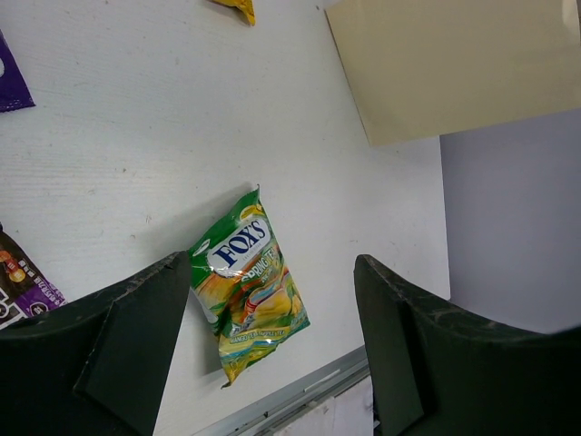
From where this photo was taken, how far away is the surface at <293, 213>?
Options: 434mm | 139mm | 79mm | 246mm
434mm
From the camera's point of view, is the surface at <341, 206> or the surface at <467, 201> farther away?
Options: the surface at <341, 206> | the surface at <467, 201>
the surface at <467, 201>
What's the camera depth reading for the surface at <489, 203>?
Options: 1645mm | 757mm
757mm
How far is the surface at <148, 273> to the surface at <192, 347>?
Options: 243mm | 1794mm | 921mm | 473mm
243mm
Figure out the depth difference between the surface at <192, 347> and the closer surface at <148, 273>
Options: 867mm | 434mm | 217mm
217mm
